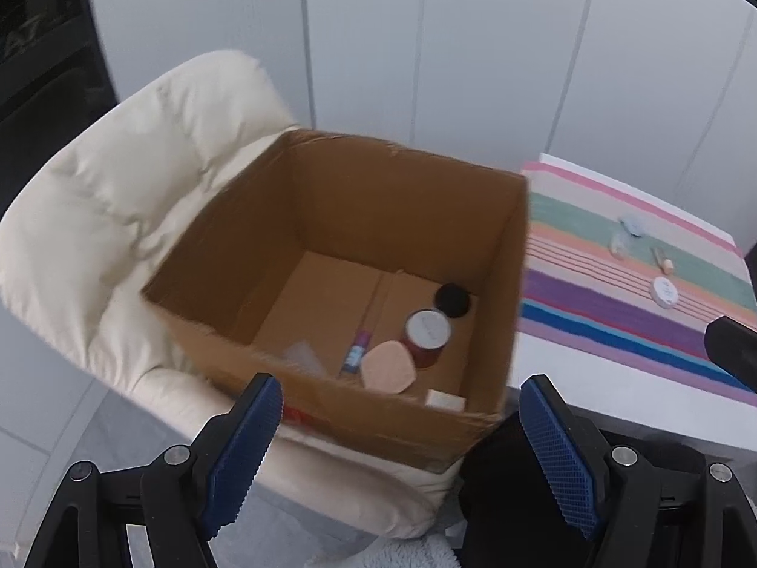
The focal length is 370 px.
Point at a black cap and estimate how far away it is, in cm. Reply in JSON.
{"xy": [454, 300], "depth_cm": 51.4}
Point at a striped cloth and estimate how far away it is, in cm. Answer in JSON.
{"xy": [588, 300], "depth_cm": 49.0}
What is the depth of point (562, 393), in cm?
40.8
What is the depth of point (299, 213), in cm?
50.8
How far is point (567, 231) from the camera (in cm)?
57.5
